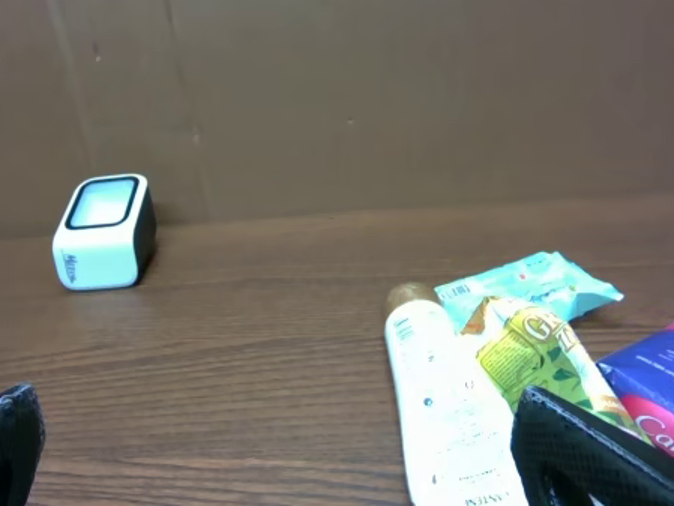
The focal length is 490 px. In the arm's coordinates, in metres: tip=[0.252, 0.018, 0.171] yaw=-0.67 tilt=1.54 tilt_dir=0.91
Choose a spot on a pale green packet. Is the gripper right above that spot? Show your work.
Pale green packet: at (541, 280)
Spot straight below the gripper: below the image
Offset right in the image ≈ 0.198 m
Offset up in the image ≈ 0.270 m
Image right, in the arm's axes = (cos(yaw), sin(yaw)) = (cos(-0.67), sin(-0.67)) = (0.784, -0.621)
Image up, in the arm's axes = (-sin(yaw), cos(yaw)) = (0.621, 0.784)
Move = offset right * image right + offset up * image up = 0.198 * (0.784, -0.621) + 0.270 * (0.621, 0.784) = (0.323, 0.089) m
Target = tip + move = (0.252, 0.018) + (0.323, 0.089) = (0.575, 0.107) m
Length of the move = sqrt(0.323^2 + 0.089^2) = 0.335 m
Lined up (within 0.02 m)? 0.335 >= 0.02, so no
